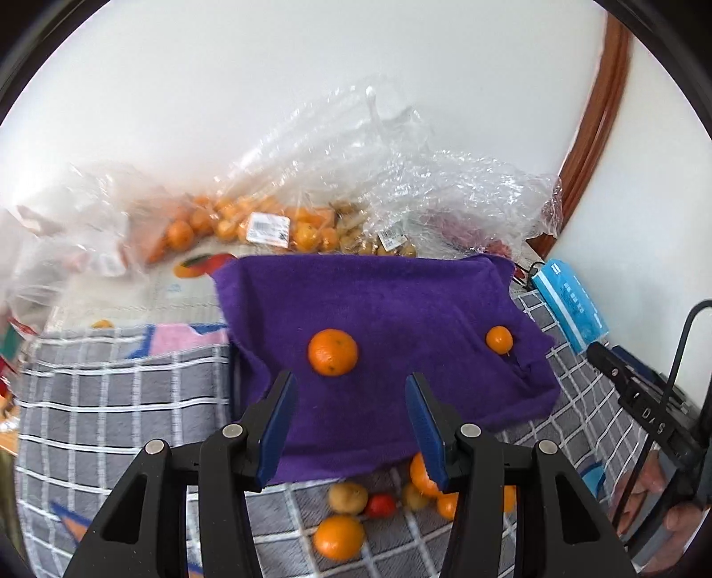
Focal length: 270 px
> Starting at the blue tissue pack and applying the offset to the orange at 332,352 twice, on which side of the orange at 332,352 do you land, left or right?
Left.
> If a reach ended at the blue tissue pack instead of the orange at 332,352, which way must the arm go to fix it, left or right?
Left.
